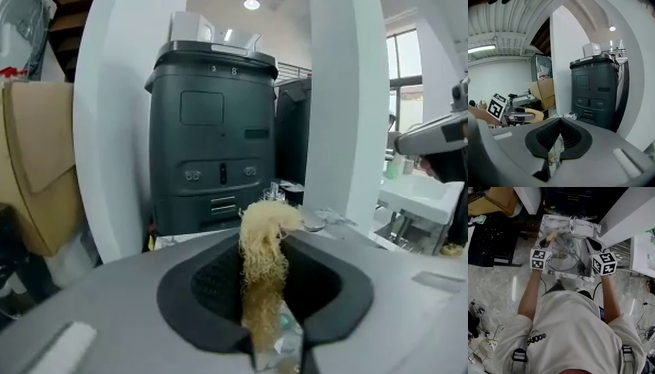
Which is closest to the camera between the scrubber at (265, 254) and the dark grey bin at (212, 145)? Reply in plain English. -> Closer: the scrubber
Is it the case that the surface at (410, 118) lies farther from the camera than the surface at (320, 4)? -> yes
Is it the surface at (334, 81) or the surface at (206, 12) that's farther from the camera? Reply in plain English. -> The more distant is the surface at (206, 12).
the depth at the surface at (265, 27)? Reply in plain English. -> That's 3760 mm.
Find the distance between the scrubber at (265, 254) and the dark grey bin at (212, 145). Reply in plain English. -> approx 554 mm
